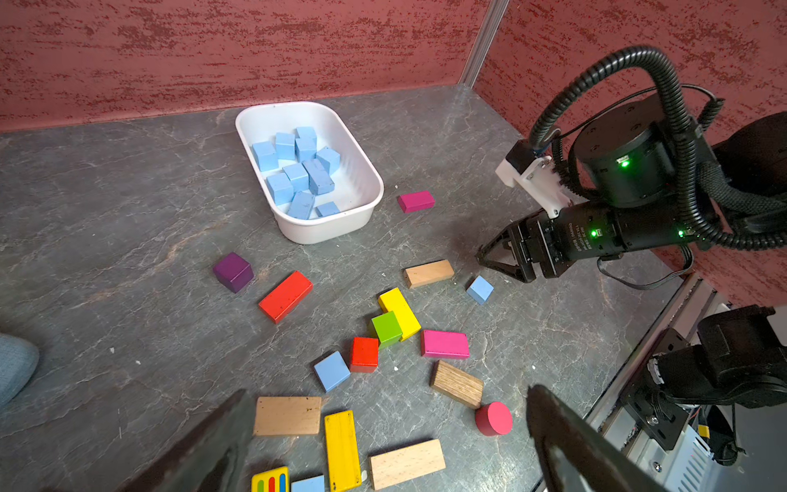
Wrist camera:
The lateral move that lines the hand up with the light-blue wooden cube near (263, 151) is 0.202 metres left.
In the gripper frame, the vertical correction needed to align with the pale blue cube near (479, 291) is 0.157 metres down.
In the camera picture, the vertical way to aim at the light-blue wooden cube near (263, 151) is up.
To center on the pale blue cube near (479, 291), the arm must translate right.
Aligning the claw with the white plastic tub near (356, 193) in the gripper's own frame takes 0.058 metres left and 0.055 metres down.
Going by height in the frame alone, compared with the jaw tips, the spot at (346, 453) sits lower.
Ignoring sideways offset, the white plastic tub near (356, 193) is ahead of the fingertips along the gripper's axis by 0.401 metres.
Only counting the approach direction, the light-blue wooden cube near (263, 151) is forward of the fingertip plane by 0.395 metres.
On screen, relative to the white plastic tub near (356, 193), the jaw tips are lower.
